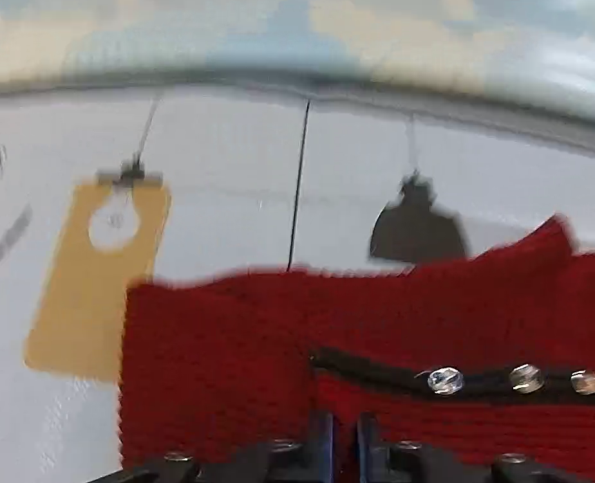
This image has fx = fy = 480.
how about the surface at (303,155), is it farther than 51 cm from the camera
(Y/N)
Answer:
N
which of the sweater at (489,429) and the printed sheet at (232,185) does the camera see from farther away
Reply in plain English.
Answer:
It's the printed sheet.
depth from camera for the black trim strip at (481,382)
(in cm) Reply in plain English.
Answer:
I'd estimate 17.3 cm.
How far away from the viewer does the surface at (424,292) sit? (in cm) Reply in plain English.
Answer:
I'd say 20.8 cm.
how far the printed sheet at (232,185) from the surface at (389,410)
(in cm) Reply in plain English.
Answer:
About 15.0 cm.
